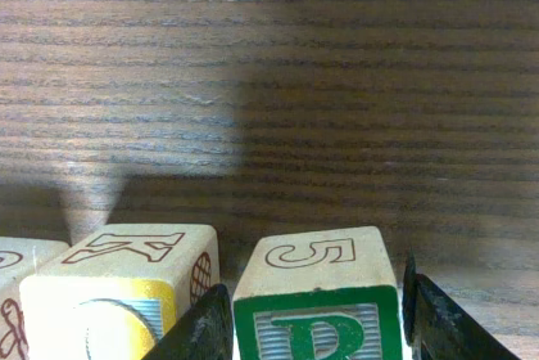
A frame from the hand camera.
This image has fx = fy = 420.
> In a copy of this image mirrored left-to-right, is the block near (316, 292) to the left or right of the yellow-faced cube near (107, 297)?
left
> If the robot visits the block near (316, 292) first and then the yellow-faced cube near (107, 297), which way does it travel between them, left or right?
left
